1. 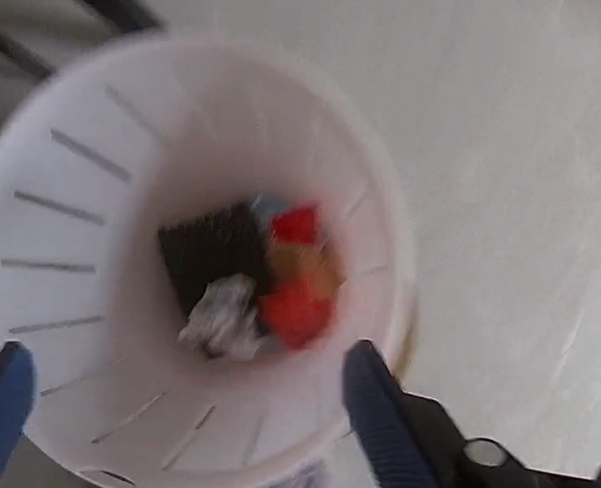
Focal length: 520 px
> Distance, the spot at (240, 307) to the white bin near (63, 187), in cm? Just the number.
17.8
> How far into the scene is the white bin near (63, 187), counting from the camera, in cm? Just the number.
33.1
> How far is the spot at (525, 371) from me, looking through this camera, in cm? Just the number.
72.7
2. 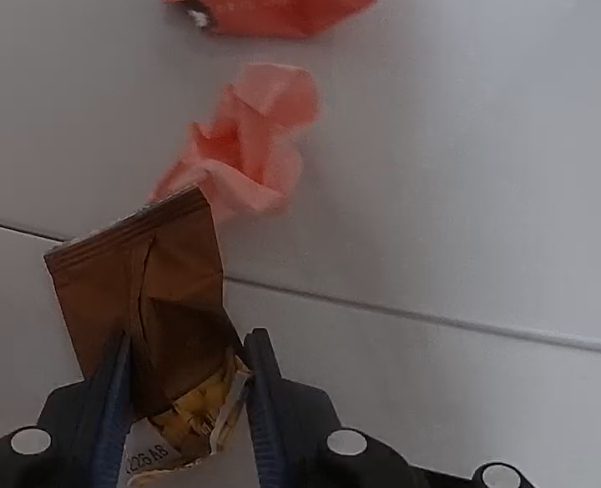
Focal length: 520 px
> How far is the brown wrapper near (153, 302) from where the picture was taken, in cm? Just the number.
11.6
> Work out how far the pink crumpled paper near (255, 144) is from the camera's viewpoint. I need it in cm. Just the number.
13.6
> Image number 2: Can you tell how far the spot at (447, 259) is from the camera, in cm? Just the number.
15.8
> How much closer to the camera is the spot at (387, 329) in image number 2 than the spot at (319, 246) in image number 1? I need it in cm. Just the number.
30.1
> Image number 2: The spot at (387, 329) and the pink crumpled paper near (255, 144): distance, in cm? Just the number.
6.5
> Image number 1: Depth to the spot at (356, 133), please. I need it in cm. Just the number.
24.2
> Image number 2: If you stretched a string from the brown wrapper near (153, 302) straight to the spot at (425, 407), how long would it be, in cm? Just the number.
8.4
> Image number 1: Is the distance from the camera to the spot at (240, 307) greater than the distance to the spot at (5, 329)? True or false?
True
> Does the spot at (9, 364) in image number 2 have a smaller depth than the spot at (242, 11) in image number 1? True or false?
True
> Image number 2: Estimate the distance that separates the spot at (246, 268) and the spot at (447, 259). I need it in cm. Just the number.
6.3
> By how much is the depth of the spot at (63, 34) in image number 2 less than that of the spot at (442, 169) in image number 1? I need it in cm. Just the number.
60.3
